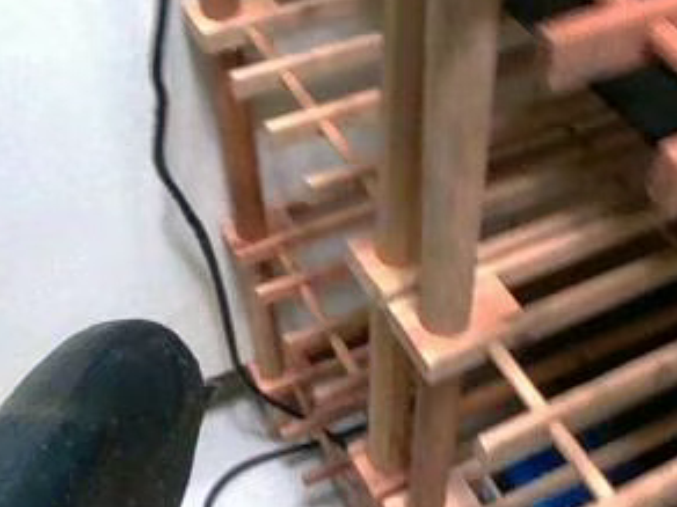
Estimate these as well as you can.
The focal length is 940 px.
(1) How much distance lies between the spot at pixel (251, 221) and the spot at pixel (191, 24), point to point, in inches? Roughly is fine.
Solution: The 3D distance between the spot at pixel (251, 221) and the spot at pixel (191, 24) comes to 6 in.
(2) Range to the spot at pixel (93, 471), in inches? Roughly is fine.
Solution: The distance from the camera to the spot at pixel (93, 471) is 3 in.
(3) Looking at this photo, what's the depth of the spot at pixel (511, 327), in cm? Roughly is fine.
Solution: The range from the camera to the spot at pixel (511, 327) is 40 cm.
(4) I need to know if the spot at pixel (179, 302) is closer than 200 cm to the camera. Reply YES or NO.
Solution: YES
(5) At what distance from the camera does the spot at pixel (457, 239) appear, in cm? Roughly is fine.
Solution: From the lens, the spot at pixel (457, 239) is about 37 cm away.
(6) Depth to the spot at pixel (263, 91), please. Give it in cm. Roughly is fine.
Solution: From the lens, the spot at pixel (263, 91) is about 58 cm away.
